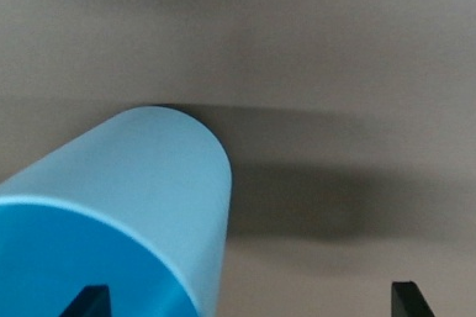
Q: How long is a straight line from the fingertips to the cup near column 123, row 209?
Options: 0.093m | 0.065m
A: 0.065m
